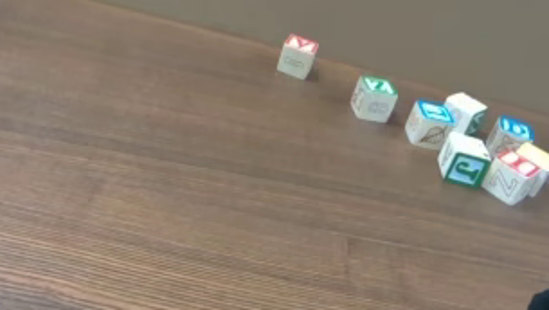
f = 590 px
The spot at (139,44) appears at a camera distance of 0.543m.
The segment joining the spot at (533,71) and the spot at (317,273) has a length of 0.407m.
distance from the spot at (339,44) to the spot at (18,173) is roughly 0.371m
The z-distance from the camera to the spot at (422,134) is 0.516m.
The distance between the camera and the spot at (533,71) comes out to 0.633m.
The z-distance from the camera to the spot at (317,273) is 0.359m.
